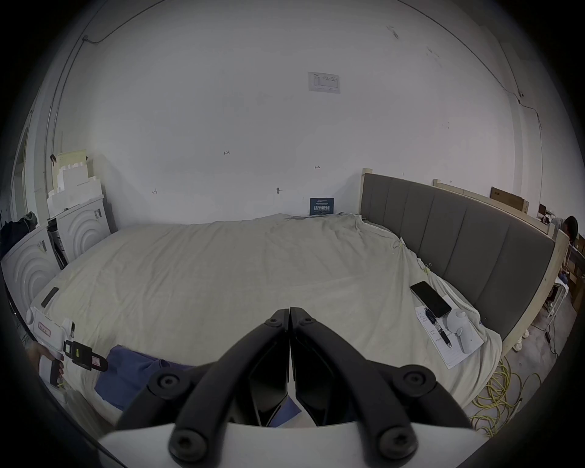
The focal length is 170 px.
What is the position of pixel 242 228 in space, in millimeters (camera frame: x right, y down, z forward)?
(-293, -36, 986)

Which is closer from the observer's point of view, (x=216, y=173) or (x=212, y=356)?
(x=212, y=356)

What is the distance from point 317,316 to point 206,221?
1.107 m

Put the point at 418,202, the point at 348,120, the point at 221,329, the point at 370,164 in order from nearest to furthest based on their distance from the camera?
the point at 221,329 < the point at 418,202 < the point at 348,120 < the point at 370,164

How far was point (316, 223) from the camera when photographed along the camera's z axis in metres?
1.034

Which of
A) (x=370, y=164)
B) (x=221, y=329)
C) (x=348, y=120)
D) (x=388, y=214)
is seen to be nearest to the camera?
(x=221, y=329)

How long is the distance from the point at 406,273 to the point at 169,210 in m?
1.536

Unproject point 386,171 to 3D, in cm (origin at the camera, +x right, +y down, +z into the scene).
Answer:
(74.1, -49.6, 118.4)

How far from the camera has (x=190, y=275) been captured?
553 millimetres

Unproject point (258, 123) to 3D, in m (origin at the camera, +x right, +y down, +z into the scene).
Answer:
(-0.230, -0.738, 0.984)

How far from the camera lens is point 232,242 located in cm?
80.7

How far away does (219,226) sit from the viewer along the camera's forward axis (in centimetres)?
103.1

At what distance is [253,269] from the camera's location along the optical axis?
0.604 metres

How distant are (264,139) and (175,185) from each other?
73.3cm

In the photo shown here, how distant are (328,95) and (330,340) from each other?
4.445 ft

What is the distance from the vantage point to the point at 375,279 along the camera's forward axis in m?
0.520

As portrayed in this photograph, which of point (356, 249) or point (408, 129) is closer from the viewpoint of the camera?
point (356, 249)

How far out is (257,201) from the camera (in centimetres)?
118.9

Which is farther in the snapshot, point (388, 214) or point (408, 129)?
point (408, 129)

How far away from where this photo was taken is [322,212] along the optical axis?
126.8 cm

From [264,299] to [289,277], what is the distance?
12.3cm

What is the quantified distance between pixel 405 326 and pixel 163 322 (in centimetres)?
65.0

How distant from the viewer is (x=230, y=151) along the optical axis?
40.83 inches
